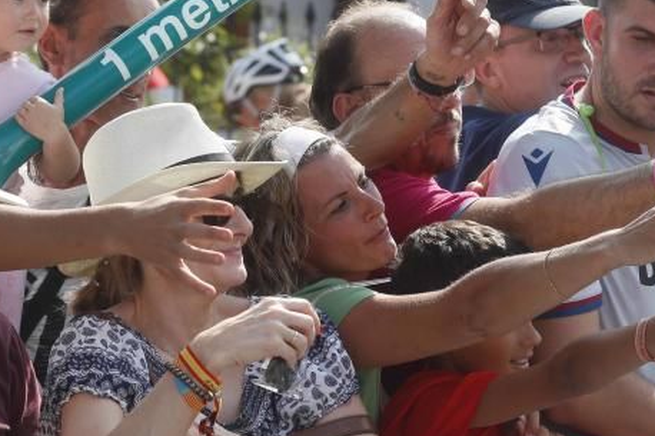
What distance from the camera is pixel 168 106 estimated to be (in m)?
3.93

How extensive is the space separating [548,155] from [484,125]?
2.47ft

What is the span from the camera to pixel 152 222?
3468mm

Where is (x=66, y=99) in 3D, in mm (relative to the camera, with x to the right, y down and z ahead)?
(-574, -261, 4707)

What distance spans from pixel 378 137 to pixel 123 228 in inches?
41.3

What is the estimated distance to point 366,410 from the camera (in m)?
4.04

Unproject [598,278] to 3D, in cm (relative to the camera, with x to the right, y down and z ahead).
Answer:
(48, 11, 378)

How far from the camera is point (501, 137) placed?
16.7ft

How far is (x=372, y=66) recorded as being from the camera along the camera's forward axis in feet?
15.9

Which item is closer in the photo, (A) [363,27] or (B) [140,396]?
(B) [140,396]

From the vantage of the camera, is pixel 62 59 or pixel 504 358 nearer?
pixel 504 358

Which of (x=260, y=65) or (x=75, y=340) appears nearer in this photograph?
(x=75, y=340)

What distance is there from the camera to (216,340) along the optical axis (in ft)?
11.3

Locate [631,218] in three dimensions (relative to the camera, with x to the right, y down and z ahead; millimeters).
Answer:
(587, 0, 4162)

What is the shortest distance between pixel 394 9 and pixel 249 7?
9476 millimetres

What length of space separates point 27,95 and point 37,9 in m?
0.22

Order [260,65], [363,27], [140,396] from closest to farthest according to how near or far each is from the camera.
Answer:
[140,396] < [363,27] < [260,65]

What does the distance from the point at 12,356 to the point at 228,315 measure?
532 millimetres

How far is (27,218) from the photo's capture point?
3675mm

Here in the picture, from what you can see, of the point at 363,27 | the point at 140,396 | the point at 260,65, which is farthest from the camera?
the point at 260,65

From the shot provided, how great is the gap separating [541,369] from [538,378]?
2cm

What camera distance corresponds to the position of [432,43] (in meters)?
4.36

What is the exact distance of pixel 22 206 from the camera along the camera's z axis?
3898 millimetres
